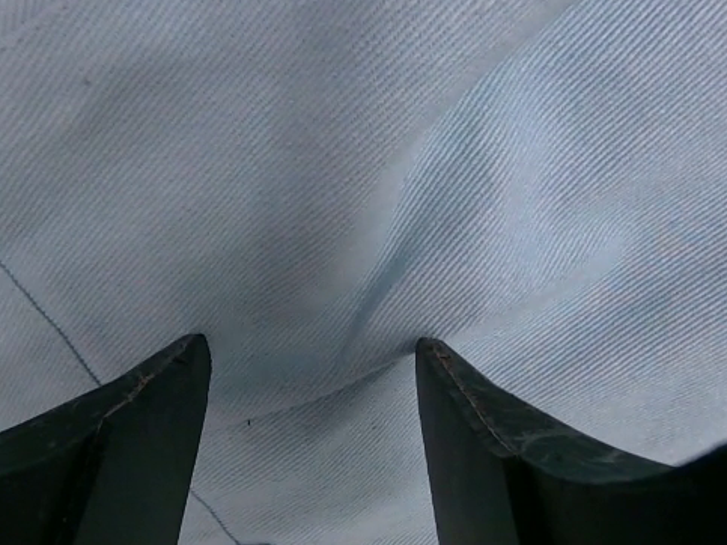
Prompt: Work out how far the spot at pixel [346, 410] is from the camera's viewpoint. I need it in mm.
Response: 163 millimetres

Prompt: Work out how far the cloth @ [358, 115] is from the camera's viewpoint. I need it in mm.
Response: 131 millimetres

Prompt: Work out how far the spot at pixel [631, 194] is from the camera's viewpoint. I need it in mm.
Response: 154 millimetres

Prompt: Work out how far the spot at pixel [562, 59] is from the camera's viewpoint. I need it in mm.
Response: 139 millimetres

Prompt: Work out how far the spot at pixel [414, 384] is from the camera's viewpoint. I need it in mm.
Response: 164 millimetres

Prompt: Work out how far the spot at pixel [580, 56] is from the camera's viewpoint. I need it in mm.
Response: 139 millimetres

